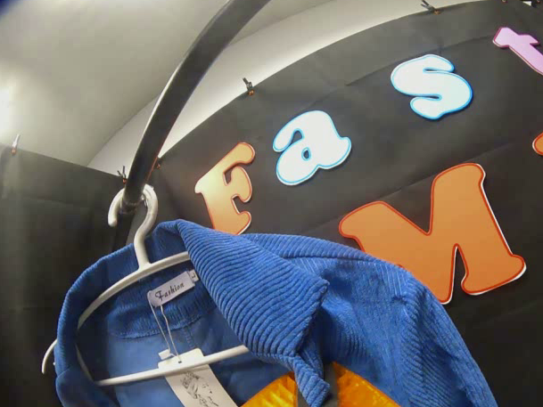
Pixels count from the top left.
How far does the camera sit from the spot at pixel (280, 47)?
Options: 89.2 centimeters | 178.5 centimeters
178.5 centimeters
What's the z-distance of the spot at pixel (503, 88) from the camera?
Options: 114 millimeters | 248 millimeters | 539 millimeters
539 millimeters
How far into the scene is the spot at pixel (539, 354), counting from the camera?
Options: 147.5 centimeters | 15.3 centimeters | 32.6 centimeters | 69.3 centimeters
32.6 centimeters
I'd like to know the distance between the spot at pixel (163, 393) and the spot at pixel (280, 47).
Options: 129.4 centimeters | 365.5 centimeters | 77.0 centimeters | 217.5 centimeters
217.5 centimeters
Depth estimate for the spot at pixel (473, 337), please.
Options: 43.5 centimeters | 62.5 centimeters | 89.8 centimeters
43.5 centimeters
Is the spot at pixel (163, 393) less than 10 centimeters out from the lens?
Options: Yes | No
No
